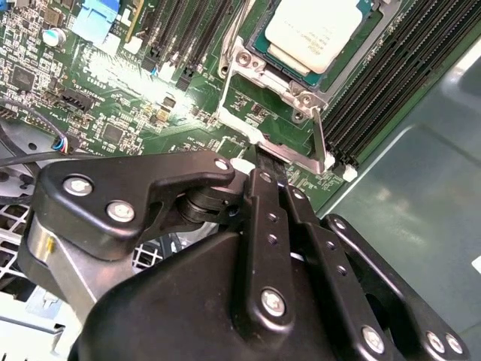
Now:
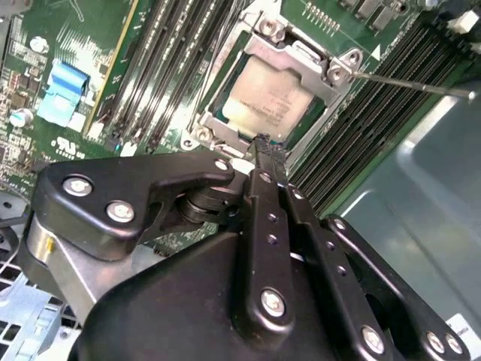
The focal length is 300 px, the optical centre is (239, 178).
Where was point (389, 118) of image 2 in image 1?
[437, 44]
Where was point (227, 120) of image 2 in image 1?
[269, 43]
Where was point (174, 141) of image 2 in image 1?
[211, 69]
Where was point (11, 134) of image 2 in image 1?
[42, 59]
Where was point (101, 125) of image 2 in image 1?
[140, 41]
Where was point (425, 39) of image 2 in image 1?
out of view
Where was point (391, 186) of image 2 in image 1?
[437, 117]
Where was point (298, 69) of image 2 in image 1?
out of view
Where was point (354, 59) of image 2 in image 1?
out of view
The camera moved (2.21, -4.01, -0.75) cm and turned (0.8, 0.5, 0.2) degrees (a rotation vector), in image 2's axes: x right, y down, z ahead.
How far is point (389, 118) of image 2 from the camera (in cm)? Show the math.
Match in image 1: (437, 44)
Lens distortion: small
Without the rotation = (437, 44) rotated by (-0.8, -0.5, -0.2) degrees = (432, 49)
Parallax in y = 49 - 118 = -69 px
Pixels from centre = 49 - 178 = -129 px
Depth = (focal length × move down - pixels from centre × move ahead) / parallax = (300 × (-4.01) - (-129) × (-0.75)) / (-69) = (-1203 - 96.75) / (-69) = -1299.75 / (-69) = 18.8 cm
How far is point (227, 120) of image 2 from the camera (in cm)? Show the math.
Match in image 1: (269, 43)
Lens distortion: small
Without the rotation = (269, 43) rotated by (-0.8, -0.5, -0.2) degrees = (266, 48)
Parallax in y = 48 - 120 = -72 px
Pixels from centre = 48 - 178 = -130 px
Depth = (focal length × move down - pixels from centre × move ahead) / parallax = (300 × (-4.01) - (-130) × (-0.75)) / (-72) = (-1203 - 97.5) / (-72) = -1300.5 / (-72) = 18.1 cm
